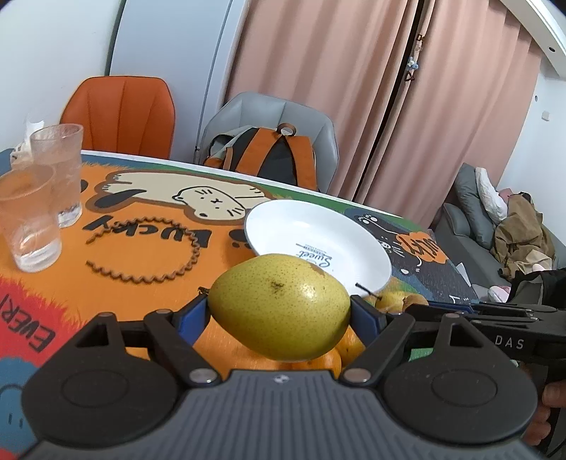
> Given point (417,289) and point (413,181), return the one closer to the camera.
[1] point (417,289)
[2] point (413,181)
1
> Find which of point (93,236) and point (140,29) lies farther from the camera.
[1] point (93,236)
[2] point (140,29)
2
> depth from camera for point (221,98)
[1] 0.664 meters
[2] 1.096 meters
2
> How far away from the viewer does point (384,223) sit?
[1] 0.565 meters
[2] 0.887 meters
1
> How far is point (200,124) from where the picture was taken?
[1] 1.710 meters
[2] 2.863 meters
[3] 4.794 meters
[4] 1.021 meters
4
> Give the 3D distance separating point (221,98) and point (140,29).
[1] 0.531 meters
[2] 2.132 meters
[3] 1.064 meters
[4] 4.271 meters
1
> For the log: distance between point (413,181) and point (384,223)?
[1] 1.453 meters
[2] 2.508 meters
1
